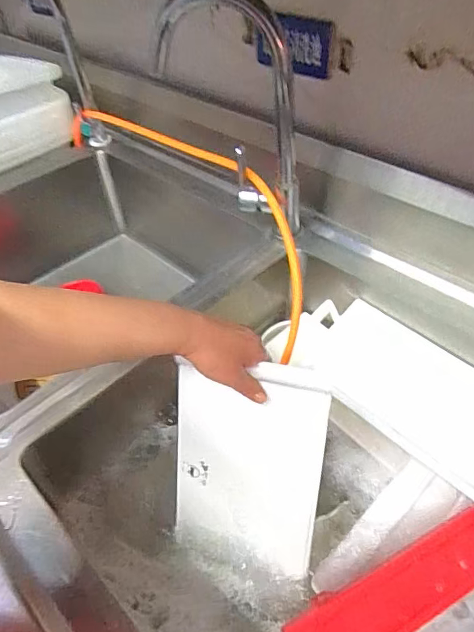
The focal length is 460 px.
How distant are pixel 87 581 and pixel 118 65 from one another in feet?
3.339

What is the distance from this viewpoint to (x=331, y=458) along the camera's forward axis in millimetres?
661

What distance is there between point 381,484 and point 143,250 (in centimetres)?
77.0

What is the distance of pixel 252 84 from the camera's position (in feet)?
3.107

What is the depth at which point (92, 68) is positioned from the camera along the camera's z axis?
103.4cm

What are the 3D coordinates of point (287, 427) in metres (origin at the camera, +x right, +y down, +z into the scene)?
(0.057, 0.127, 0.516)

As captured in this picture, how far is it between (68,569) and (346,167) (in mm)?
632

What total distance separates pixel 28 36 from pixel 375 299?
1286 millimetres

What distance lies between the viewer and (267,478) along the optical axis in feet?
1.777

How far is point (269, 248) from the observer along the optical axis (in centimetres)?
75.8

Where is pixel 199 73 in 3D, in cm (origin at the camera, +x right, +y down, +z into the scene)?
(-8.5, -54.3, 101.8)

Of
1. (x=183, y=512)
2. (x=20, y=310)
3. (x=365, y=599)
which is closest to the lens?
(x=20, y=310)

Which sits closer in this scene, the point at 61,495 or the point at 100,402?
the point at 61,495

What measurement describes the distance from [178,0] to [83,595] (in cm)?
67.5

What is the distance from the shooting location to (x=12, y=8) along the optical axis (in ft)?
4.122

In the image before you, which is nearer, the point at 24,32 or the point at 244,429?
the point at 244,429

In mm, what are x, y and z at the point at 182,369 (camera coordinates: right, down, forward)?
(-63, 61, 524)

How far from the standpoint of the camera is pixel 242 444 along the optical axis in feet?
1.771

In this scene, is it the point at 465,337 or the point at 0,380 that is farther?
the point at 465,337

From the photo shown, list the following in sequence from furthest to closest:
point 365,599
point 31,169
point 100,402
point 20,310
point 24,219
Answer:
point 24,219
point 31,169
point 100,402
point 365,599
point 20,310

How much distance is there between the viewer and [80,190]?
111.9cm

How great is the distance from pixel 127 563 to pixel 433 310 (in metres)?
0.526

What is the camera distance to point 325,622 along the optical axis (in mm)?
494
